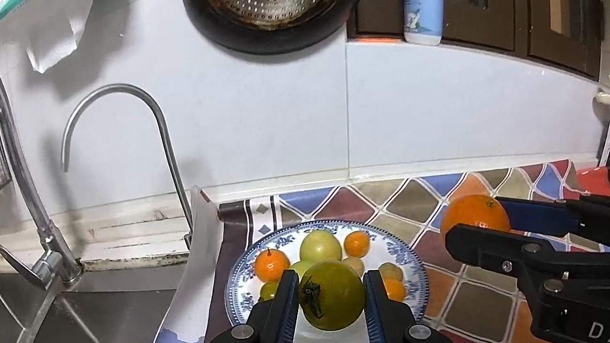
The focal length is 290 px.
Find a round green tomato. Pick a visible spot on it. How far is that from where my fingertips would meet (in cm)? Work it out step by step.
Where the fingertips would meet: pixel (329, 280), depth ≈ 13.1 cm
Round green tomato: pixel (333, 296), depth ≈ 10.8 cm
Forward = object depth − fingertip depth = 10.8 − 13.1 = -2.3 cm
Right of the fingertips ≈ 0.1 cm
Down from the fingertips ≈ 0.1 cm
Total distance = √(forward² + right² + down²) = √((-2.3)² + 0.1² + 0.1²) = 2.3 cm
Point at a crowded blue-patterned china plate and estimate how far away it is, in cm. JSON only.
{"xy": [411, 262], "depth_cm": 32.2}
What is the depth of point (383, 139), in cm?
42.2
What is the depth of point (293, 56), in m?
0.34
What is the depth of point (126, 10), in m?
0.24
